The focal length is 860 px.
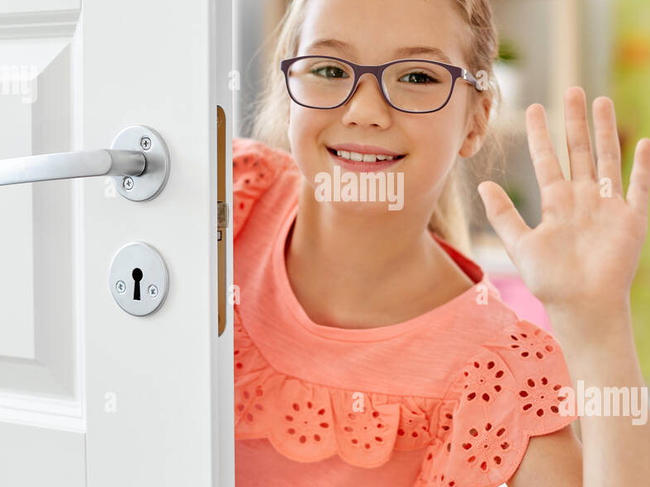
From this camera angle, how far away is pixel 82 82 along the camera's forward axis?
0.66 metres

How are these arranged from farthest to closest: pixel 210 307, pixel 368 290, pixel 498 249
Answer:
pixel 498 249 → pixel 368 290 → pixel 210 307

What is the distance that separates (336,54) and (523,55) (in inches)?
51.7

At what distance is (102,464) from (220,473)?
10cm

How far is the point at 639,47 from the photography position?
212cm

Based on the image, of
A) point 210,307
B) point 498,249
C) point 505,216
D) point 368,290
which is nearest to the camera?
point 210,307

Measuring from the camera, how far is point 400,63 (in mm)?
873

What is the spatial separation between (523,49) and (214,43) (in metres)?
1.63

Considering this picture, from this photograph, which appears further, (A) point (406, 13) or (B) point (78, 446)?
(A) point (406, 13)

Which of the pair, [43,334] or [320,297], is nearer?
[43,334]

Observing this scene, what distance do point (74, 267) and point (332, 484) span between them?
418mm

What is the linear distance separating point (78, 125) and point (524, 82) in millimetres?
1619

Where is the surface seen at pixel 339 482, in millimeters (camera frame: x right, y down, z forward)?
(16, 261, 949)

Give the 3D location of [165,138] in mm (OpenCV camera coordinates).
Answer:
(-115, -76, 625)

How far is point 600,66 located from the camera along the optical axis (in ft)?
7.06

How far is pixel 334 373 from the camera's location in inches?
36.2

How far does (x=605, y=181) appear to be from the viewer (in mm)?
764

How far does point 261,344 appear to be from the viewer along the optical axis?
3.05 feet

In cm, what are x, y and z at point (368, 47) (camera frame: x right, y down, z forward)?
(5, -20, 89)

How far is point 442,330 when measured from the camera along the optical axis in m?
0.93

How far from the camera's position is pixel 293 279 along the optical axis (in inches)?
38.3

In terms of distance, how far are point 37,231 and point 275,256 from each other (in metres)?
0.33

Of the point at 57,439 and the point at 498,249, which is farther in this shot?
the point at 498,249
